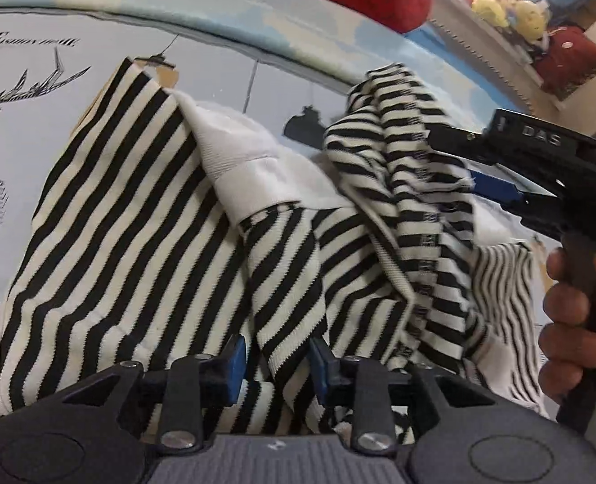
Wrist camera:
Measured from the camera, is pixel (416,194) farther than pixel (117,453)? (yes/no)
yes
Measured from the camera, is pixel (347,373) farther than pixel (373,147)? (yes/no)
no
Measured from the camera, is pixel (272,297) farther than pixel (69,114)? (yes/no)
no
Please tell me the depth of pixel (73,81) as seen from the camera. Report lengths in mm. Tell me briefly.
Estimated at 225 mm.
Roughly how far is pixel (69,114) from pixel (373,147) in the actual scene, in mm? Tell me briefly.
My estimate is 242 mm.
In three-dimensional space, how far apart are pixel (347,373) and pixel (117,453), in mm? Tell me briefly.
It's about 74 mm.
